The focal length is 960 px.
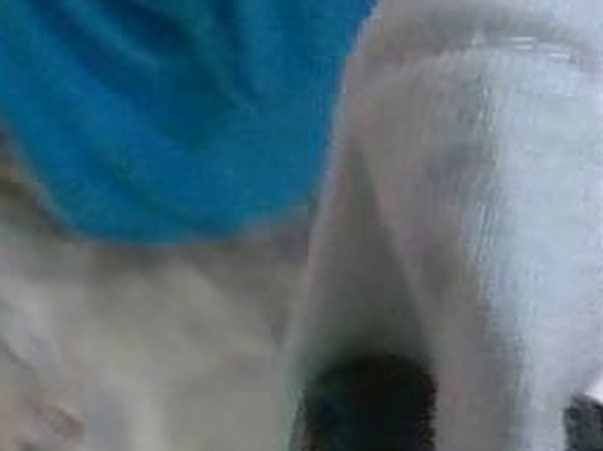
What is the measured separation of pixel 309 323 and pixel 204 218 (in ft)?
2.983

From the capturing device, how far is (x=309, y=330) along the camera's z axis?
0.299 feet

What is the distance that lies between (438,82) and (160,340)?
0.936 metres

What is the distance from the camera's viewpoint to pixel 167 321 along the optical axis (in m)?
1.000

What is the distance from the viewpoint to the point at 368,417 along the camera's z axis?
0.068m

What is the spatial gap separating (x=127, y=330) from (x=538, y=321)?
37.88 inches

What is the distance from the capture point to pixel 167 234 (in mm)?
1049

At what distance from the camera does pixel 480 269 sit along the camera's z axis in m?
0.060

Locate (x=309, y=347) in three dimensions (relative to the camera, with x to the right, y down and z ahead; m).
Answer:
(0.001, 0.012, 0.092)

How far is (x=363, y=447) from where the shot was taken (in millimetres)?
65

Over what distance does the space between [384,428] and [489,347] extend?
12 millimetres

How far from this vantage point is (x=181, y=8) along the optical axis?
2.567 ft

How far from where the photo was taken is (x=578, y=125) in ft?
0.222

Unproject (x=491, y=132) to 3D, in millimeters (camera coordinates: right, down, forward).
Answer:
(13, -6, 64)

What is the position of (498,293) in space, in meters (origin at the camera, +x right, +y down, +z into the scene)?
(0.013, 0.004, 0.059)

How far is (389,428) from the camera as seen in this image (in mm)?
66
